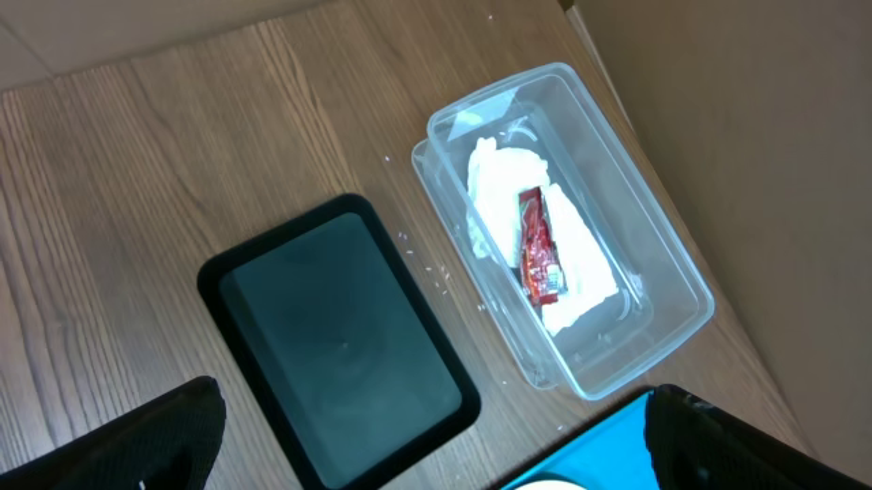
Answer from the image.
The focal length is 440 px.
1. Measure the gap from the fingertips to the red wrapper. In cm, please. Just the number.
42.0
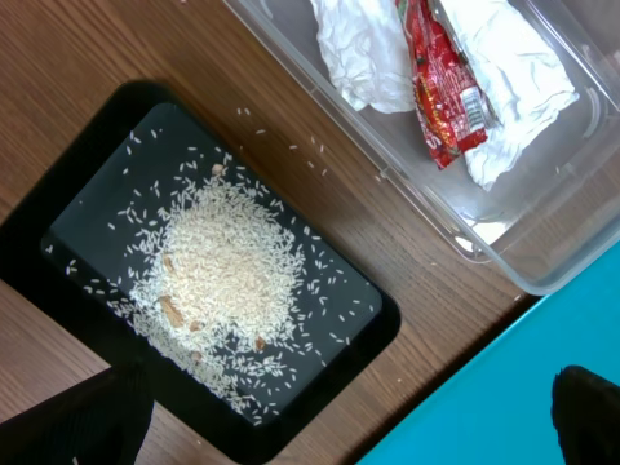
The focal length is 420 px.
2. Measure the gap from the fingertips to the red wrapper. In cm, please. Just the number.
26.6
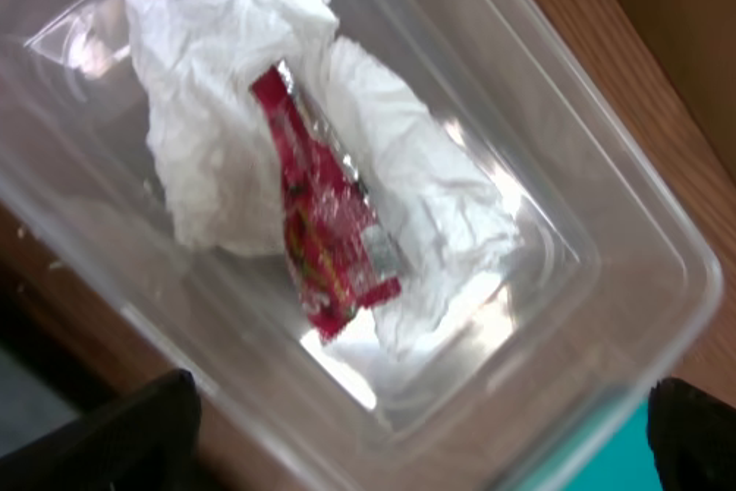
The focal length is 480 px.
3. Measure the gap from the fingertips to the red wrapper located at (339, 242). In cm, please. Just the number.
15.7
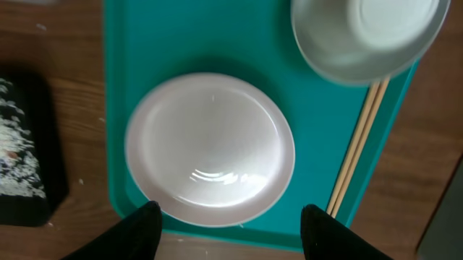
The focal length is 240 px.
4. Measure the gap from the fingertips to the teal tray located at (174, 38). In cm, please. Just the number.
20.1
